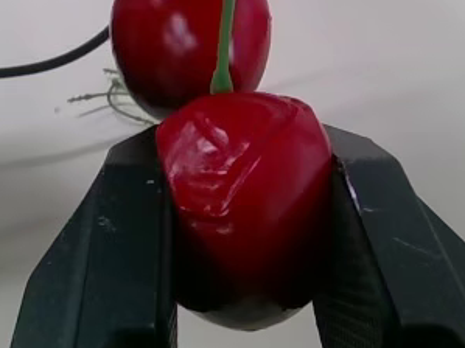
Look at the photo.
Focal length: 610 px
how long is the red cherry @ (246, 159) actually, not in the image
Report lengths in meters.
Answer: 0.029 meters
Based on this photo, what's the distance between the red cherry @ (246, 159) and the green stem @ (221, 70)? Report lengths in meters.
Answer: 0.022 meters
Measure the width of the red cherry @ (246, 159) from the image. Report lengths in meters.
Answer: 0.019 meters
